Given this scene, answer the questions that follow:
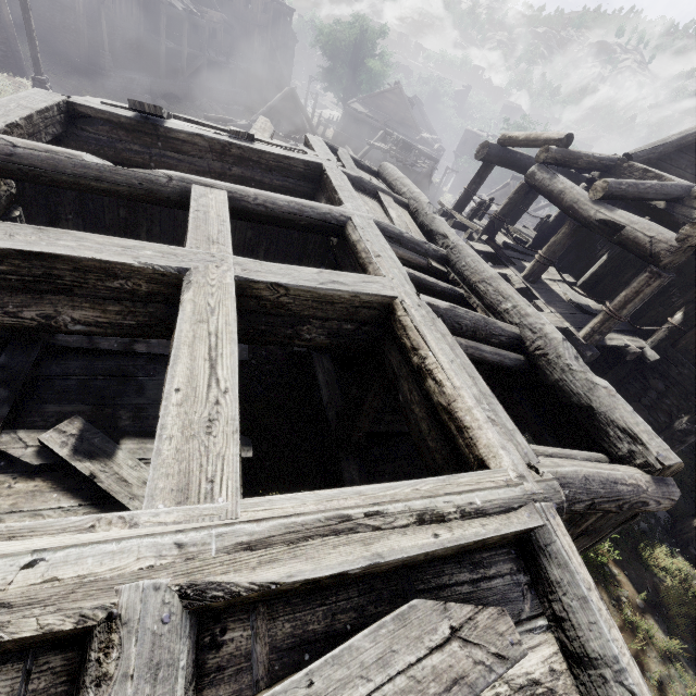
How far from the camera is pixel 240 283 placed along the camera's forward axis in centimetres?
322

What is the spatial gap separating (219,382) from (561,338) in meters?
4.27

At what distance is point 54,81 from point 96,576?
34.5 meters

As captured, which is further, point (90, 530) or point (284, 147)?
point (284, 147)

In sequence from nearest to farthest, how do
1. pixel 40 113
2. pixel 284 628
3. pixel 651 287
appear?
pixel 284 628, pixel 40 113, pixel 651 287

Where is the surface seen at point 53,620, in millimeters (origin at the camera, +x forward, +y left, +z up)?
(1221, 1032, -956)

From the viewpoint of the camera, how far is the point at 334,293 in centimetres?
358

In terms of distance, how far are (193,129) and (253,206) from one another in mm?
2847

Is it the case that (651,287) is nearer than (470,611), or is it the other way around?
(470,611)

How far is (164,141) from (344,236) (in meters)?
3.73

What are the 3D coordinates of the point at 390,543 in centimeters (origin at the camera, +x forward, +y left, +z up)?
(176, -22, -99)

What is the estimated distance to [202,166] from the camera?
21.0 feet

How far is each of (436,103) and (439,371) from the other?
93.5 meters

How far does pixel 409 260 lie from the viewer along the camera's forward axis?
593cm

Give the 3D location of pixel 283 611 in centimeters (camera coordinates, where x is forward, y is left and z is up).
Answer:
(160, 30, -121)

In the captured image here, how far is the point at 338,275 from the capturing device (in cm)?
379

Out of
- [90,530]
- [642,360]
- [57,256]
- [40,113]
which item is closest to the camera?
[90,530]

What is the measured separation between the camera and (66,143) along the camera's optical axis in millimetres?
5676

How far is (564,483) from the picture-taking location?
2.55m

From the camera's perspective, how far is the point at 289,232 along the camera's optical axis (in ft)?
25.7

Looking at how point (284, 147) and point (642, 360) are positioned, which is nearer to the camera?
point (284, 147)

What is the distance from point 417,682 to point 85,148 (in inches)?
312

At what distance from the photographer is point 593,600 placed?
6.39 ft
